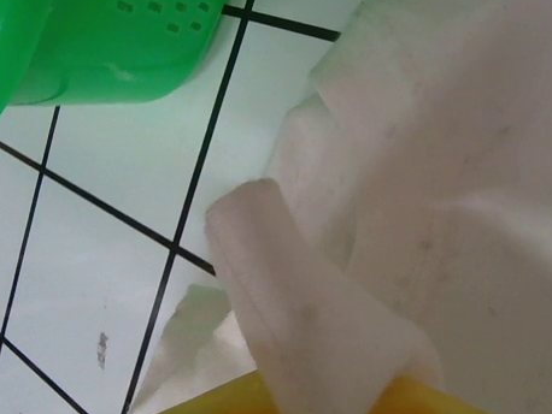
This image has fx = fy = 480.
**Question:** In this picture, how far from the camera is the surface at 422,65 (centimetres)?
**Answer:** The surface at 422,65 sits about 14.9 cm away.

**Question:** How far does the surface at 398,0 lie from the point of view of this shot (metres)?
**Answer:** Roughly 0.152 m.

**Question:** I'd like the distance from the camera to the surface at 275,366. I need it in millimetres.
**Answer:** Depth: 70 mm.

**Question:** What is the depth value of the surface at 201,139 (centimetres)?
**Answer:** 19.9 cm or so.

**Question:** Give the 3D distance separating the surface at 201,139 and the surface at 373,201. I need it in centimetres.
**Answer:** Somewhere around 7.9 cm.

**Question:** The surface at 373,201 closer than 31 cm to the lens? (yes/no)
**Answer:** Yes.

